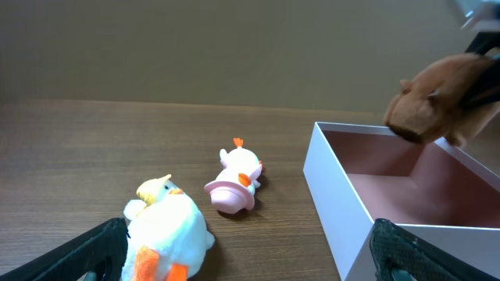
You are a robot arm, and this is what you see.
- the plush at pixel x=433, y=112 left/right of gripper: Right.
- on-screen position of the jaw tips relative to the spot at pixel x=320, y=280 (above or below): Above.
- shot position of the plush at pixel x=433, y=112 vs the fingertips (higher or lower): Higher.
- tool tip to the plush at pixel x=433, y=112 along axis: 0.164 meters.
